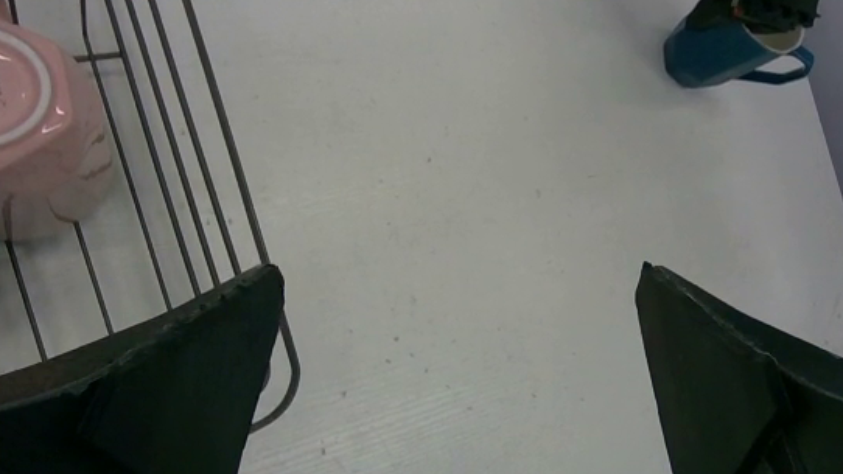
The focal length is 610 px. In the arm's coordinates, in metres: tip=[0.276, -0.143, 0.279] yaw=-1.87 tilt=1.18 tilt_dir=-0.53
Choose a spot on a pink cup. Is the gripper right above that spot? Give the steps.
Pink cup: at (27, 125)
Spot straight below the gripper: (248, 348)
Offset right in the image ≈ -0.111 m
Offset up in the image ≈ 0.071 m
Image right, in the arm's axes = (cos(yaw), sin(yaw)) = (cos(-1.87), sin(-1.87)) = (-0.295, -0.956)
Image up, in the arm's axes = (-sin(yaw), cos(yaw)) = (0.956, -0.295)
Move = offset right × image right + offset up × image up = -0.111 × (-0.295, -0.956) + 0.071 × (0.956, -0.295) = (0.101, 0.085) m
New position = tip + move = (0.276, -0.143) + (0.101, 0.085) = (0.377, -0.058) m
Length of the move = √(0.101² + 0.085²) = 0.132 m
Lined up (within 0.02 m)? 0.132 ≥ 0.02, so no
